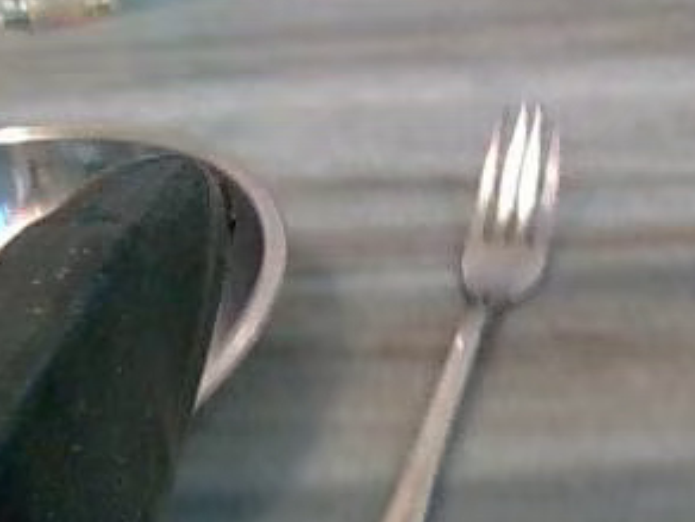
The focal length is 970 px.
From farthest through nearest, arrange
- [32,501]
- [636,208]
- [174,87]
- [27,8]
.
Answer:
1. [27,8]
2. [174,87]
3. [636,208]
4. [32,501]

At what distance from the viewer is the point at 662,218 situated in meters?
0.28

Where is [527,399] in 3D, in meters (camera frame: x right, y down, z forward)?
(0.041, 0.032, 0.223)

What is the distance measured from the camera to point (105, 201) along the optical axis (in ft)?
0.28

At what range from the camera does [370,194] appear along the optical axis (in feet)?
1.00

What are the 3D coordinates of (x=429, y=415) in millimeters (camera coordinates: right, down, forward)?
(19, 34, 220)

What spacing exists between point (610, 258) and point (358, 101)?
135mm

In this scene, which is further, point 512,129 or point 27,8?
point 27,8

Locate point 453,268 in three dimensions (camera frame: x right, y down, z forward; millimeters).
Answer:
(29, 2, 268)

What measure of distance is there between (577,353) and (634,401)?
0.067 ft

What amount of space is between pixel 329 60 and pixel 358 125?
0.208 feet

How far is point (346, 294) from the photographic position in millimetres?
264

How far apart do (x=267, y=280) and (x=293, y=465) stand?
4.1cm

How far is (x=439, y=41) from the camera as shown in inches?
15.99

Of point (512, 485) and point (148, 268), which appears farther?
point (512, 485)

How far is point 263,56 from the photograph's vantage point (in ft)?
1.35

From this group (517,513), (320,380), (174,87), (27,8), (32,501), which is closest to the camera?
(32,501)

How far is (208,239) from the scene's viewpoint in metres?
0.10

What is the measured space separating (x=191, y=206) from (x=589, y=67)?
0.31m

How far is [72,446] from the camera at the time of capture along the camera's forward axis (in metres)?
0.07

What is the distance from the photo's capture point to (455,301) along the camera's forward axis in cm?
25.5

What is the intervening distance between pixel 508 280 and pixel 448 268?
1.8cm
